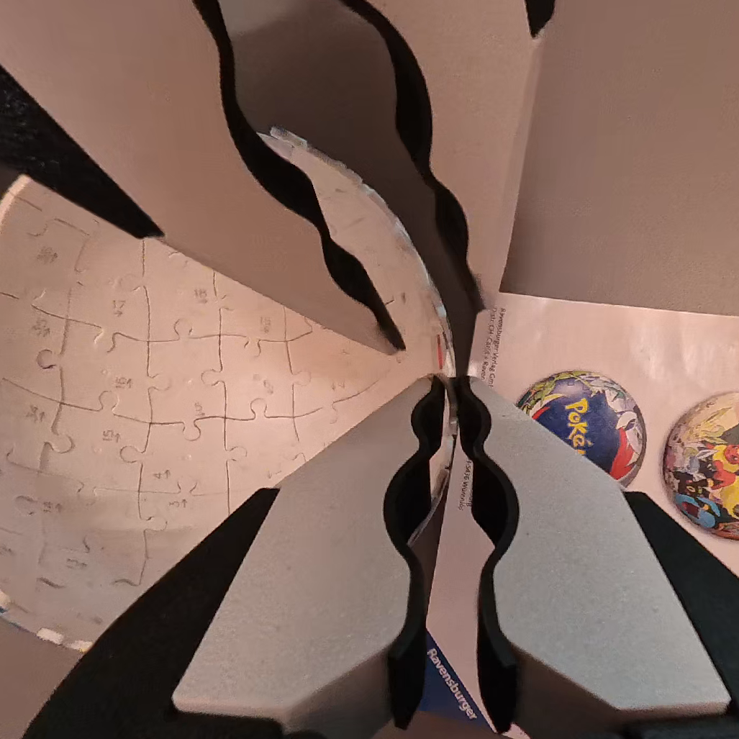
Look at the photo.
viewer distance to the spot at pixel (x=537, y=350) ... 192 mm
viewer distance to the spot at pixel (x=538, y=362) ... 191 mm
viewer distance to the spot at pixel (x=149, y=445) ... 196 mm
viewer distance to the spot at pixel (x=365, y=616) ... 71 mm
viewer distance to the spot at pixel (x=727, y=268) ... 170 mm
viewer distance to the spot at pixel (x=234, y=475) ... 202 mm
